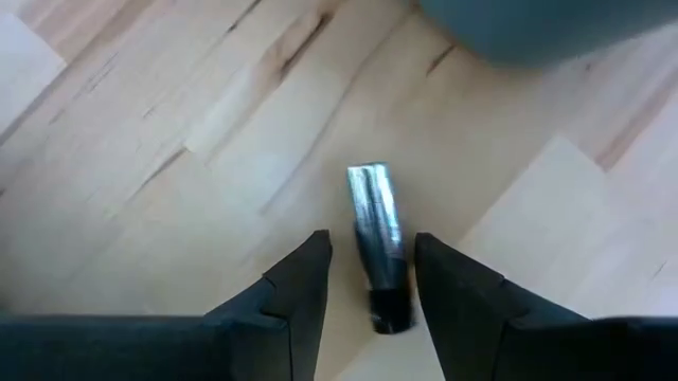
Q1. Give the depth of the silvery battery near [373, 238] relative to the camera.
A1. Around 0.09 m.

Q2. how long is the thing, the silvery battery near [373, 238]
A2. It measures roughly 0.05 m.

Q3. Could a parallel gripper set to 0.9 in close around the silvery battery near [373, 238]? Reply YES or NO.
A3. YES.

